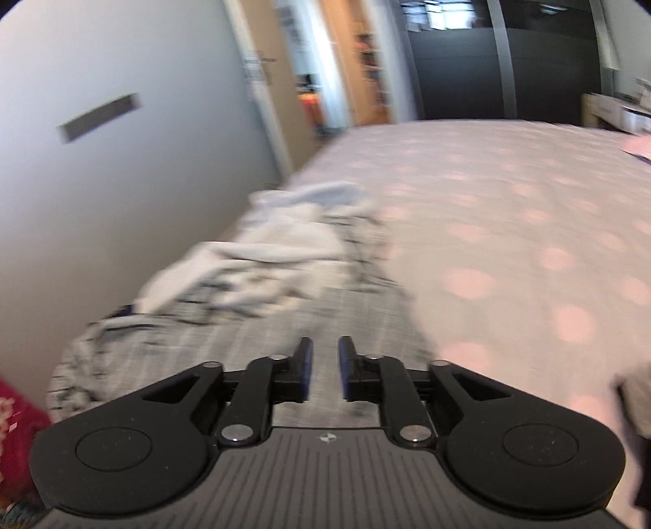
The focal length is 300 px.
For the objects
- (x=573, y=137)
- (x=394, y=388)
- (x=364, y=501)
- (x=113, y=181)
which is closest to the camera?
(x=364, y=501)

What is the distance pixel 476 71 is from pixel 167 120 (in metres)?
1.942

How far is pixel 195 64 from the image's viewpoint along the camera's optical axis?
4.014ft

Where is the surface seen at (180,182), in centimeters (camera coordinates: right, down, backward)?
(-78.3, -45.9, -136.1)

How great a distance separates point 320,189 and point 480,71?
1.906 m

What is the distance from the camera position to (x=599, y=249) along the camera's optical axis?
41.8 cm

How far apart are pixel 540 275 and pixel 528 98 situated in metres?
1.984

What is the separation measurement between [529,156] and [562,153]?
15.2 cm

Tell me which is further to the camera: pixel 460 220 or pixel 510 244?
pixel 460 220

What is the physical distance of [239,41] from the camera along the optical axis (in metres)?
1.290

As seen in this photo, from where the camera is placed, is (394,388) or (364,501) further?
(394,388)

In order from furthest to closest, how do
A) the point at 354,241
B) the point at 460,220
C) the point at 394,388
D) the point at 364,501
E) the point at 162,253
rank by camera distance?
1. the point at 162,253
2. the point at 460,220
3. the point at 354,241
4. the point at 394,388
5. the point at 364,501

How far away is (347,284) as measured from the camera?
1.220ft

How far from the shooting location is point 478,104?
5.732ft

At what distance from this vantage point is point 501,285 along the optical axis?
422mm

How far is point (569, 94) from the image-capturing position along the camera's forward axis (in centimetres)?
142.1

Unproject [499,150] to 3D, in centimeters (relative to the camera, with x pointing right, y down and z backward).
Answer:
(53.9, -40.5, -84.9)

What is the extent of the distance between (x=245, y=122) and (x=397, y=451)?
6.094ft

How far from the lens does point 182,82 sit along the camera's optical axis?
1.203 m

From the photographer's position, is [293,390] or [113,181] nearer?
[293,390]

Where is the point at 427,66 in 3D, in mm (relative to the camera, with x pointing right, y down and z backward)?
(631, -1422, -1697)

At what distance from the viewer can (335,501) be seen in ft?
0.142

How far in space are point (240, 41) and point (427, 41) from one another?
3.998ft
